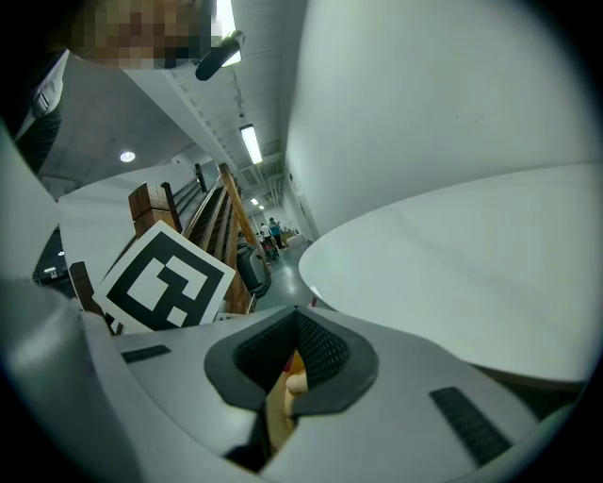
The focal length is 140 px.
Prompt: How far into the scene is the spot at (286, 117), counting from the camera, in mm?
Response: about 1728 millimetres

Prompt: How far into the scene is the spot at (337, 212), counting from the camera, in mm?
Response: about 1581 millimetres

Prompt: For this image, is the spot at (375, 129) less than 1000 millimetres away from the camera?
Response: yes

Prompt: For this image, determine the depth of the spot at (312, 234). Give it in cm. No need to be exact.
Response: about 363 centimetres

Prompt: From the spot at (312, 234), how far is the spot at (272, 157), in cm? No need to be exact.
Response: about 209 centimetres

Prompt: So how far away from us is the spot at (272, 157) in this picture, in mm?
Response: about 2989 millimetres

